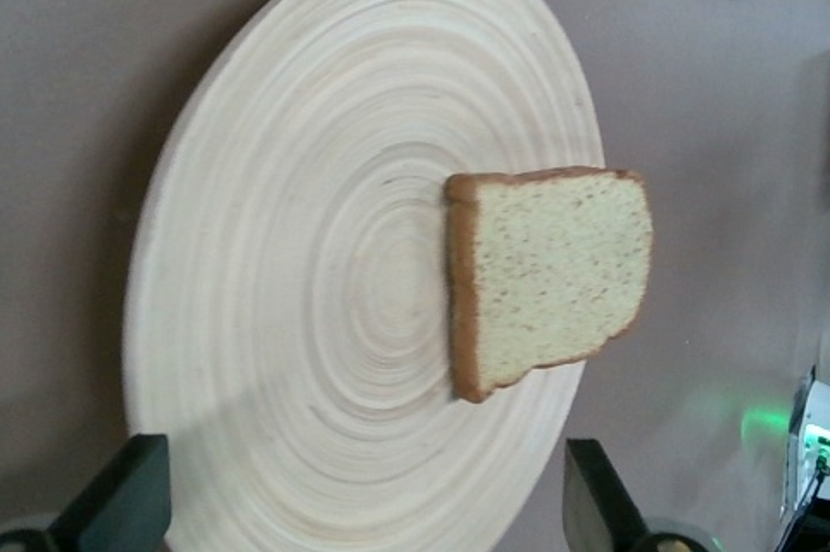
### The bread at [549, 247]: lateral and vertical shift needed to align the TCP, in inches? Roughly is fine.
Right by 3 in, up by 1 in.

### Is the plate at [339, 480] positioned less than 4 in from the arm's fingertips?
No.

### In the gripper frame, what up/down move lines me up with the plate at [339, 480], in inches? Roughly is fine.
Down by 3 in.

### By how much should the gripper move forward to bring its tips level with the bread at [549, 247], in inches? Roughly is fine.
8 in.

